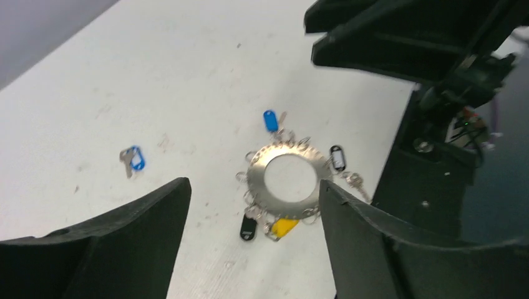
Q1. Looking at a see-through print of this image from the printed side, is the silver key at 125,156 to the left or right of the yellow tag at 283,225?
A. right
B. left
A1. B.

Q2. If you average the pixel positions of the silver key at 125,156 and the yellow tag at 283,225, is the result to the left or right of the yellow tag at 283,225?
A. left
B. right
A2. A.

